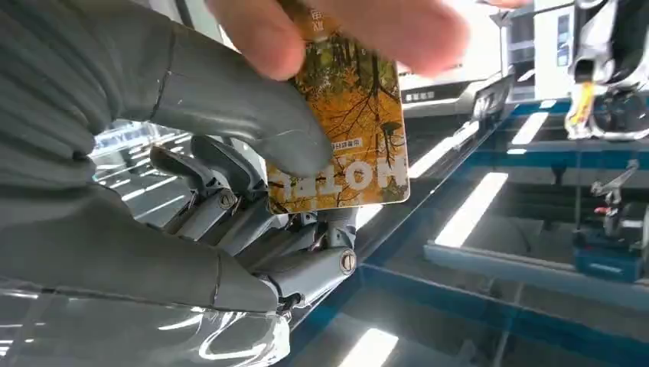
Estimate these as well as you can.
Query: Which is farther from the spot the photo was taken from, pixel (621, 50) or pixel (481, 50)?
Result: pixel (481, 50)
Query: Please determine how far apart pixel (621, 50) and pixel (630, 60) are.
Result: 0.05 meters
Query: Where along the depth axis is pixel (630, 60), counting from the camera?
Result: 1.29 meters
